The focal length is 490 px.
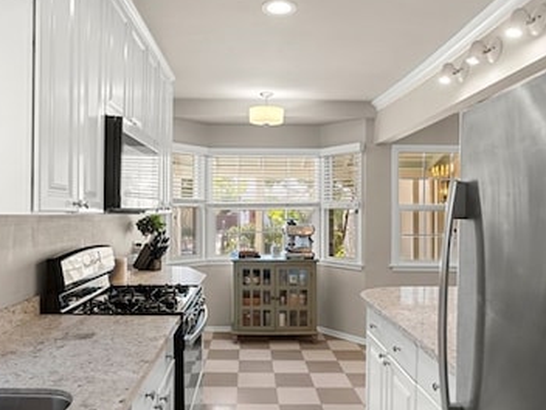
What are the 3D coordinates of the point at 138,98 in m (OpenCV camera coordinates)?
(-0.79, -0.62, 2.86)

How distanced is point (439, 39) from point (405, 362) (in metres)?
2.23

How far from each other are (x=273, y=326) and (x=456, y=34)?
340 cm

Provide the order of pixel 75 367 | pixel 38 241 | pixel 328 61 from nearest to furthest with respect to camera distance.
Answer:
pixel 75 367 < pixel 38 241 < pixel 328 61

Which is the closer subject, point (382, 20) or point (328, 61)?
point (382, 20)

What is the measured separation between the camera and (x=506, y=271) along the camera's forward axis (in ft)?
3.34

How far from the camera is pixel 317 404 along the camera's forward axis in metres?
3.59

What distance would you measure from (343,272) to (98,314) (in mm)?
3644

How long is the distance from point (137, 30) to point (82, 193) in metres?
1.35

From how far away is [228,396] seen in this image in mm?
3696

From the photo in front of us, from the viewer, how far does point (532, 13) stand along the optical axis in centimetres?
246

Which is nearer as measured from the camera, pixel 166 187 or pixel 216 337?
pixel 166 187

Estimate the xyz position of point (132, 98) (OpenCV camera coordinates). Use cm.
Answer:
(-78, -59, 270)

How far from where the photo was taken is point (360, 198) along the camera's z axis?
212 inches

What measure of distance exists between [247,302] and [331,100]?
2319mm

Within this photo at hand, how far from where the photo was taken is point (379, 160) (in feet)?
17.6

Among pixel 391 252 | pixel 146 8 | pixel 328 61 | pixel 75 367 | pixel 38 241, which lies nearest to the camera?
pixel 75 367

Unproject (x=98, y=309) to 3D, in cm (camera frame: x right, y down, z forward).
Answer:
(-84, 50, 232)

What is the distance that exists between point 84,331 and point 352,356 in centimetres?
343

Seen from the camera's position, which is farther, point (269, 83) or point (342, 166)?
point (342, 166)

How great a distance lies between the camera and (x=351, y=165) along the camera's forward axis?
18.1 ft

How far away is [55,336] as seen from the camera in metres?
1.82

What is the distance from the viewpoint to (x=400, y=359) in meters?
2.14
